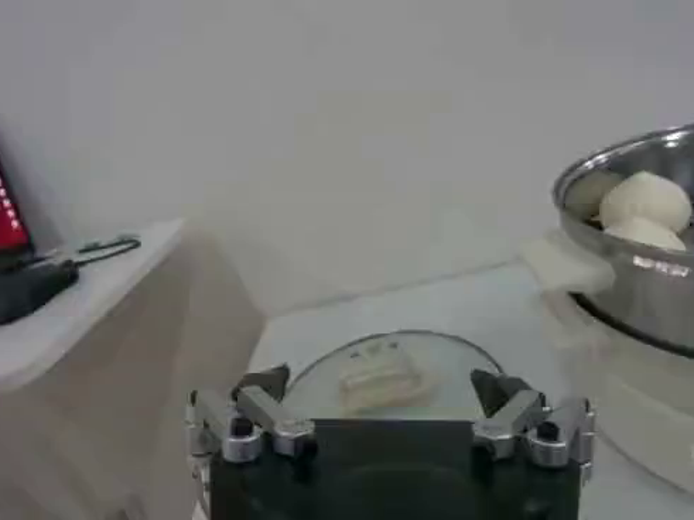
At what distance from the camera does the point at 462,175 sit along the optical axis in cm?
69.7

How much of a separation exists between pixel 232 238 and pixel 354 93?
0.995 ft

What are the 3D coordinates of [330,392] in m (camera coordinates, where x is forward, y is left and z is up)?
(0.586, 0.021, -0.166)

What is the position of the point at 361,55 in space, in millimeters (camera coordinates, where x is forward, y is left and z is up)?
(643, -20, 282)

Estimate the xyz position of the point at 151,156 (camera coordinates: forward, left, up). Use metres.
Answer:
(0.730, 0.302, 0.161)

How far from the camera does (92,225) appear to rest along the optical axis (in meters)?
0.786

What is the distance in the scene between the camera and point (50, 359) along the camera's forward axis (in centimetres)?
43.6

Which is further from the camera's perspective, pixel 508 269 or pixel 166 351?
pixel 166 351

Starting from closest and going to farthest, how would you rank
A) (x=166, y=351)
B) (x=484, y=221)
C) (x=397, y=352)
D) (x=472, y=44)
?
1. (x=397, y=352)
2. (x=472, y=44)
3. (x=484, y=221)
4. (x=166, y=351)

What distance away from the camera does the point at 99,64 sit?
0.682 m

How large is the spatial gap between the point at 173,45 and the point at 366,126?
29.5 centimetres

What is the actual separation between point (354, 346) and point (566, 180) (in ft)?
1.183

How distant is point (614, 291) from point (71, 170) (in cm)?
77.7

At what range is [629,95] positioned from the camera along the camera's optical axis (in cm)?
62.0

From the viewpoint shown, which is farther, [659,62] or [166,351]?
[166,351]

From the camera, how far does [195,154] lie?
0.723 meters

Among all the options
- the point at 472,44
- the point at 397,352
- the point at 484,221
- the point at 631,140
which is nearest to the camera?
the point at 631,140

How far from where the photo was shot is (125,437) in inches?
38.48

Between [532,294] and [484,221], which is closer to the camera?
[532,294]

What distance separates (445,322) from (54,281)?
0.501m

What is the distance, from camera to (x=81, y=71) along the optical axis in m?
0.688

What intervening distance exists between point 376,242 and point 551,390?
356 millimetres

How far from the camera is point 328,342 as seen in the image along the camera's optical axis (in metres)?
0.695
